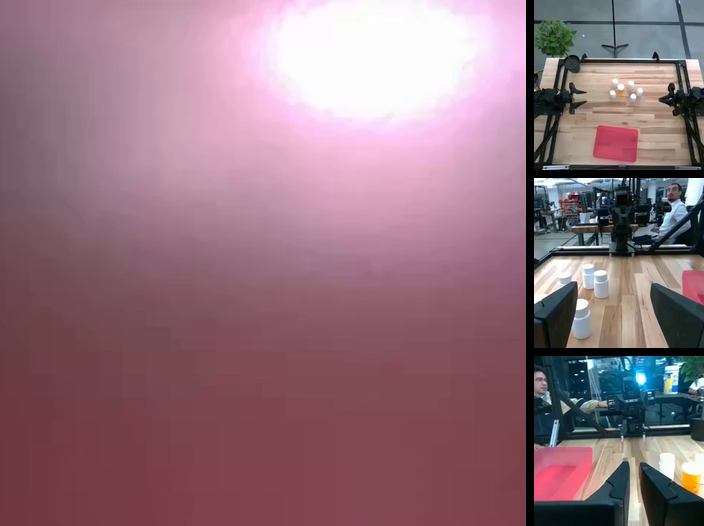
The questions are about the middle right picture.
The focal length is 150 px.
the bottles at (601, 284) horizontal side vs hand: left
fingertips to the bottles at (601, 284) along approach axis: 27.3 cm
